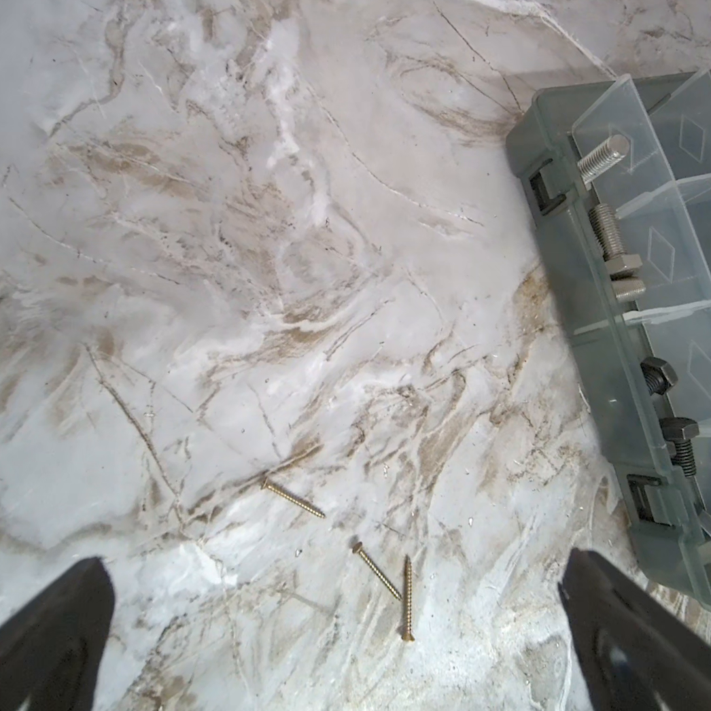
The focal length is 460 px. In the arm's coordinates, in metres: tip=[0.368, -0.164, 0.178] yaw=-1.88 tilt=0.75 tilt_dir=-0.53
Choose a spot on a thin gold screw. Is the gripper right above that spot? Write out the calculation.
Thin gold screw: at (356, 548)
Where the gripper would land: (275, 503)
Offset right in the picture ≈ 0.045 m
Offset up in the picture ≈ -0.022 m
Picture right, in the arm's axes = (cos(yaw), sin(yaw)) = (cos(-1.88), sin(-1.88)) = (-0.304, -0.953)
Picture up, in the arm's axes = (-sin(yaw), cos(yaw)) = (0.953, -0.304)
Move = offset right · picture right + offset up · picture up = 0.045 · (-0.304, -0.953) + (-0.022) · (0.953, -0.304) = (-0.035, -0.036) m
New position = tip + move = (0.368, -0.164) + (-0.035, -0.036) = (0.333, -0.200) m
Distance to move = √((-0.035)² + (-0.036)²) = 0.050 m
Lined up (within 0.02 m)? 0.050 ≥ 0.02, so no
